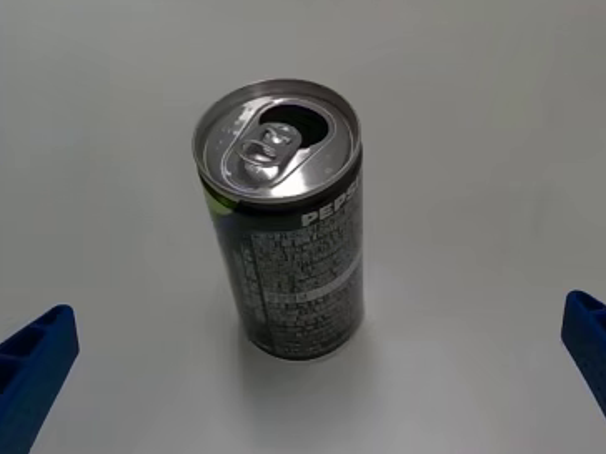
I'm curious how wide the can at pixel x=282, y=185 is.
4.7 cm
